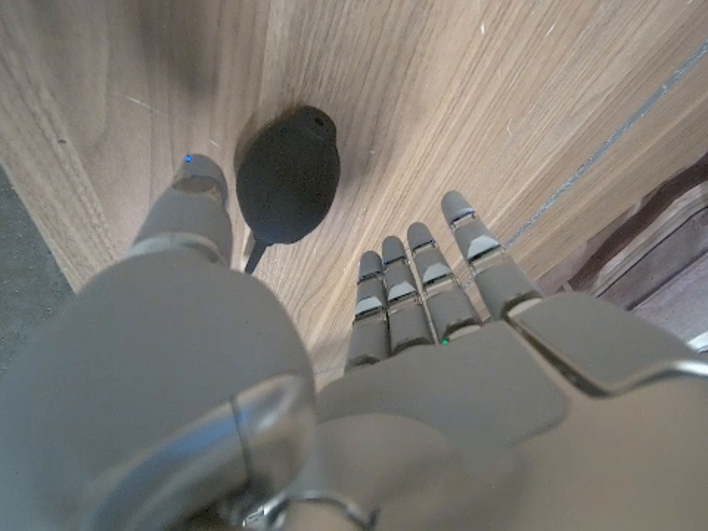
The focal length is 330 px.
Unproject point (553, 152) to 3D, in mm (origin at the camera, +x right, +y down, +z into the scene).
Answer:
(198, -102, 307)

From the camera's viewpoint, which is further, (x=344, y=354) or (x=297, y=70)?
(x=344, y=354)

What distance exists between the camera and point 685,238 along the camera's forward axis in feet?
1.429

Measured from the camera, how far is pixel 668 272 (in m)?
0.450

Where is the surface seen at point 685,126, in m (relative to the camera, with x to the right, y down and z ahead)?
(0.392, -0.152, 0.353)

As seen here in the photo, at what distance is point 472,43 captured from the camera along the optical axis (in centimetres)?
18.9

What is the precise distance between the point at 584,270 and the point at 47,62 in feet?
2.333

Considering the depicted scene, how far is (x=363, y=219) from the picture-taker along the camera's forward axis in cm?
29.2

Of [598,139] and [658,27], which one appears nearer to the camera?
[658,27]

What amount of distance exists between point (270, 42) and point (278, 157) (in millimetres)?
46

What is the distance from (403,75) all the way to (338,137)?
0.052 metres

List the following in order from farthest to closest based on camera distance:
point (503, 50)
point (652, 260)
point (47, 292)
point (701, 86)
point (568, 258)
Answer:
point (47, 292) > point (568, 258) > point (652, 260) > point (701, 86) > point (503, 50)

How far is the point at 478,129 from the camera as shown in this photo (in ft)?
0.811

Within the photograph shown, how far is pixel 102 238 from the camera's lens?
22.2 centimetres

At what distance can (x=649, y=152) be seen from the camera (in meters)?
0.379

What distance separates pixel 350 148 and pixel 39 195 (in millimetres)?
166

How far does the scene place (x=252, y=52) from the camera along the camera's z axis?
0.527 ft
